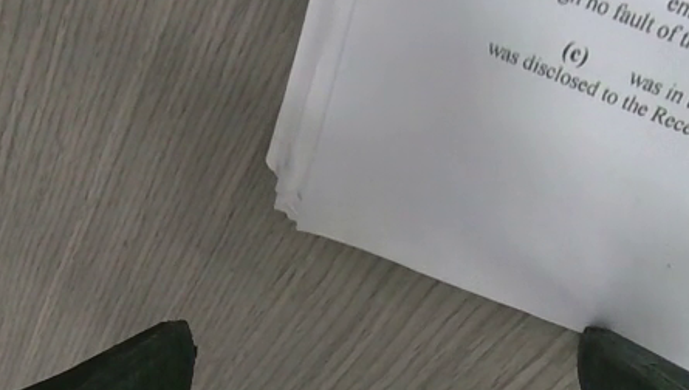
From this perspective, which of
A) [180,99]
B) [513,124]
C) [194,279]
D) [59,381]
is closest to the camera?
[59,381]

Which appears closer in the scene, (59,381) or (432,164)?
(59,381)

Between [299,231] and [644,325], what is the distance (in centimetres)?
8.1

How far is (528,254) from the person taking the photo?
141 millimetres

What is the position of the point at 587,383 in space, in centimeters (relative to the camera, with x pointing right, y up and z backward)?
(5.3, -4.1, -13.9)

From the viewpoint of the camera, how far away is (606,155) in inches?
5.01

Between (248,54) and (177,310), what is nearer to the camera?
(248,54)

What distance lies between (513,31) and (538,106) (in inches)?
0.58

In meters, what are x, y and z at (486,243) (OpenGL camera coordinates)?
(0.031, -0.011, -0.144)

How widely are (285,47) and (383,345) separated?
0.075 metres

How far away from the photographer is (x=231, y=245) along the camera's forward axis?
0.552ft

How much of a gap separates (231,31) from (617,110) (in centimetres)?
7.9

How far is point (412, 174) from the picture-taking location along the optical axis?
0.143m

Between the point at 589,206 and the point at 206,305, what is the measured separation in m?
0.102

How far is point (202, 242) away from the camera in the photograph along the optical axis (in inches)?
6.73

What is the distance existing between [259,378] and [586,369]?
3.53 inches

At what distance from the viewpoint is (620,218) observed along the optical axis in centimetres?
13.1

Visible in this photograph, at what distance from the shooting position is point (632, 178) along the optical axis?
0.417 feet

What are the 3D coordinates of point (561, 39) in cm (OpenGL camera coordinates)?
(4.0, 2.8, -12.2)

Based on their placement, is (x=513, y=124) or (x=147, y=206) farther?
(x=147, y=206)

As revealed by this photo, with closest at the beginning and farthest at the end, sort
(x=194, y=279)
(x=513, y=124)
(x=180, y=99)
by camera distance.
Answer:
(x=513, y=124) → (x=180, y=99) → (x=194, y=279)

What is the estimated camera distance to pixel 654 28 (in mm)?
116

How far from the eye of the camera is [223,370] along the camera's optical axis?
0.617ft
